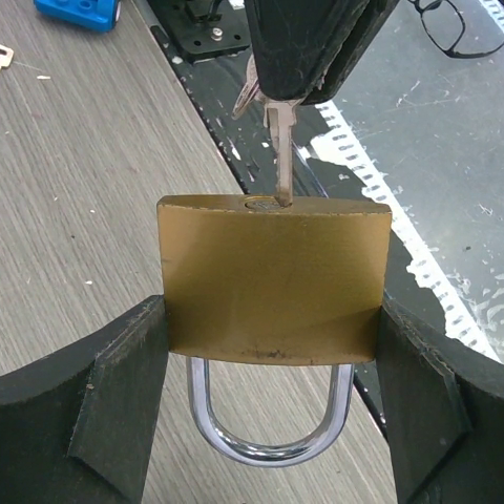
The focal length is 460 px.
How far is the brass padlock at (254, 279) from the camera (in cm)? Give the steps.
Physical size ~ 6.5 cm
Edge pixels: (163, 277), (383, 283)
Size in pixels = sqrt((383 - 163)**2 + (283 - 277)**2) = 220 px
Depth = focal length * physical size / size in pixels = 460 * 6.5 / 220 = 13.6 cm
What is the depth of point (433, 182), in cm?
42.7
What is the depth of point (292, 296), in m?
0.13
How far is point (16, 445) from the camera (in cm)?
6.1
